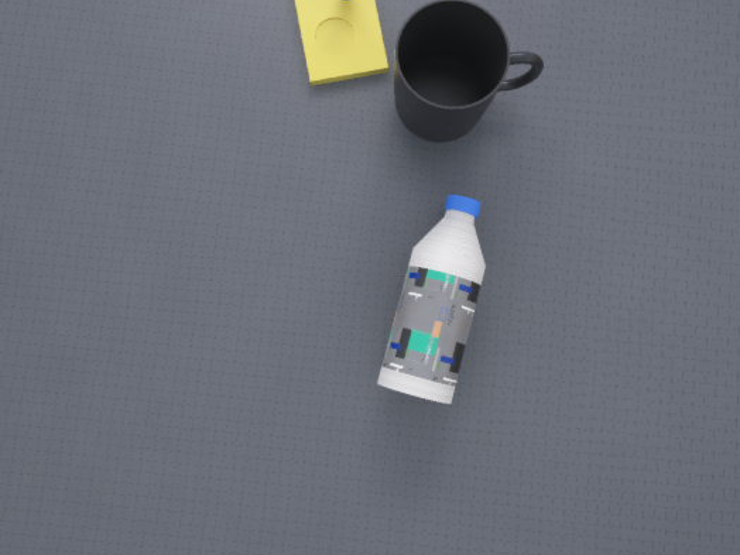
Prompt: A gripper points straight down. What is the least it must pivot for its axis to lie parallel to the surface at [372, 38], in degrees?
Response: 90

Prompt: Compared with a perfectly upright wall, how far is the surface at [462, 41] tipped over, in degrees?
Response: 2

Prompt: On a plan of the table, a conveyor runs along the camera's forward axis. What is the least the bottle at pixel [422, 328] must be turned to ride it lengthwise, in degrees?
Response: 15

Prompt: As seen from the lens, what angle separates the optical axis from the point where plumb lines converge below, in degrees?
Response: 4

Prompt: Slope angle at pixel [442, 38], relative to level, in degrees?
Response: 88

